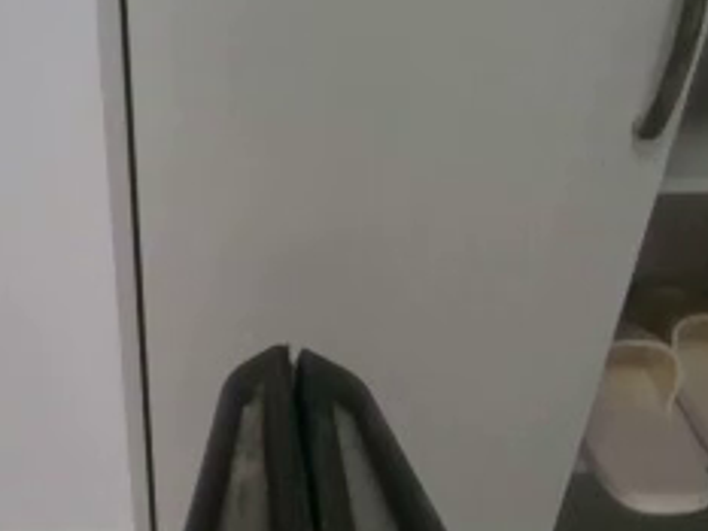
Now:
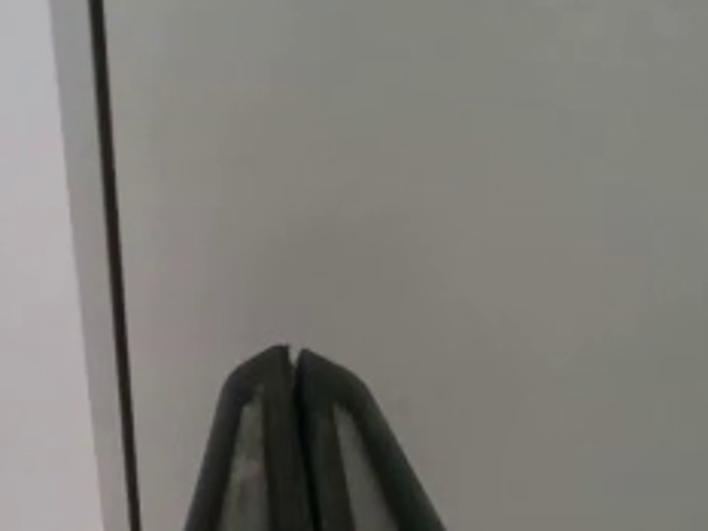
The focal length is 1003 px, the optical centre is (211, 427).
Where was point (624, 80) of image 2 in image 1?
[427, 296]
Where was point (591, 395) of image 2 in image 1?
[428, 452]
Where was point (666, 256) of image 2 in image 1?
[462, 379]
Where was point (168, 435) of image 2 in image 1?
[186, 474]
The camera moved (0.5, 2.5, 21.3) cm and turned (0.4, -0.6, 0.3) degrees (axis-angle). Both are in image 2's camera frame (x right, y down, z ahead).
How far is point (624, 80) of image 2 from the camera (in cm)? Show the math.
In image 1: (427, 296)
Lens distortion: small
Without the rotation = (427, 296) rotated by (-0.4, 0.6, -0.3) degrees = (437, 302)
Disparity in y = 302 - 80 = 222 px
Pixels from centre = 302 - 427 = -125 px
Depth = (focal length * move down - pixels from centre * move ahead) / disparity = (1003 * 2.5 - (-125) * 21.3) / 222 = (2507.5 - (-2662.5)) / 222 = 5170 / 222 = 23.3 cm
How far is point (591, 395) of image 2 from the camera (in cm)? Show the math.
In image 1: (428, 452)
Lens distortion: small
Without the rotation = (428, 452) rotated by (-0.4, 0.6, -0.3) degrees = (439, 458)
Disparity in x = 439 - 591 = -152 px
Pixels from centre = 439 - 211 = 228 px
Depth = (focal length * move right - pixels from centre * move ahead) / disparity = (1003 * 0.5 - 228 * 21.3) / (-152) = (501.5 - 4856.4) / (-152) = -4354.9 / (-152) = 28.7 cm
